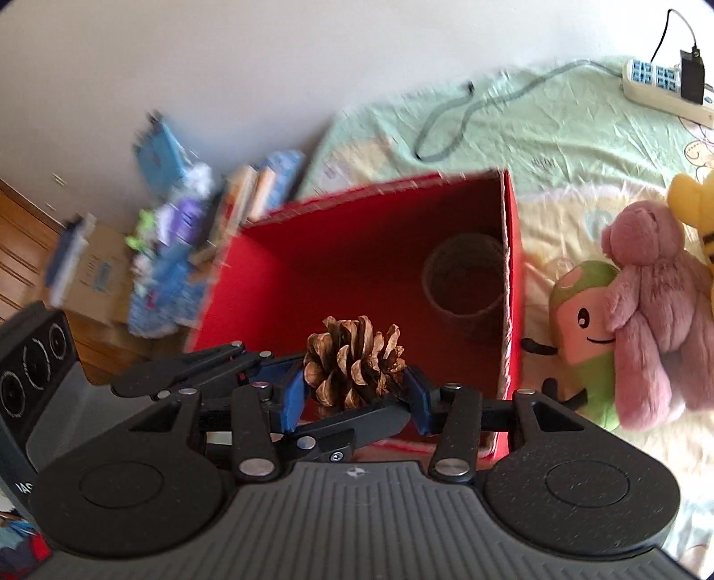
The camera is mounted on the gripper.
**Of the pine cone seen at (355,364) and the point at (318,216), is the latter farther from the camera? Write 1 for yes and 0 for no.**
1

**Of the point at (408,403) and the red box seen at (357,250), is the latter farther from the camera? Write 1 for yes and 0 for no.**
1

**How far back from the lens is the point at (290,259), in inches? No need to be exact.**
15 inches

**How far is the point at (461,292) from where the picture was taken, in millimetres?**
320 millimetres

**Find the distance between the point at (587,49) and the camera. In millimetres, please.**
352 millimetres

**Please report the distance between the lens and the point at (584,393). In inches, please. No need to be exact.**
7 inches

